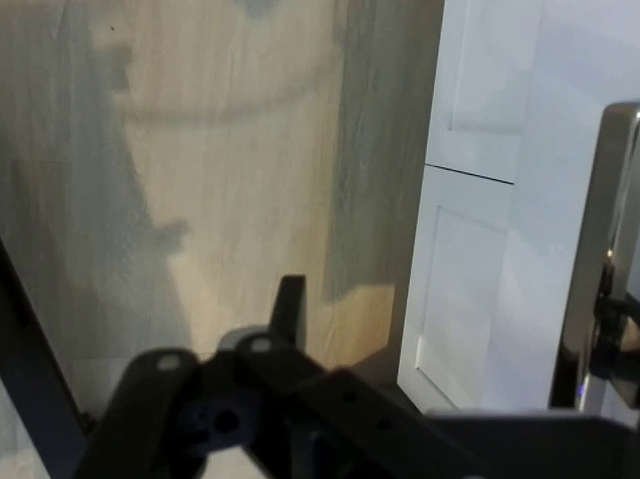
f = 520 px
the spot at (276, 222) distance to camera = 883 mm.
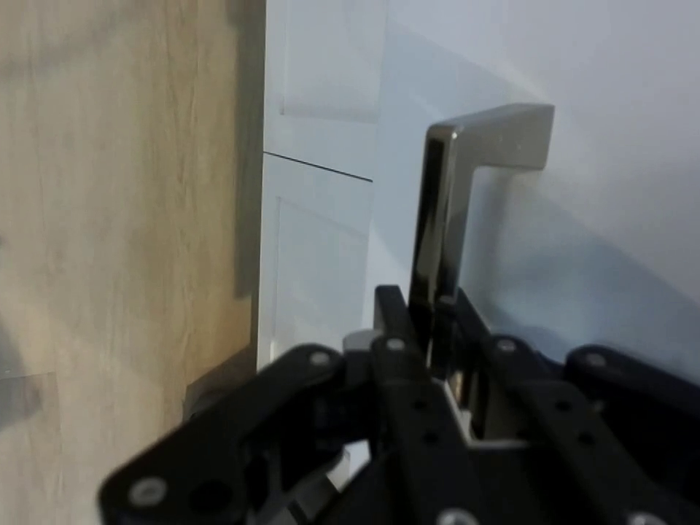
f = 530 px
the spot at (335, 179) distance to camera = 611 mm.
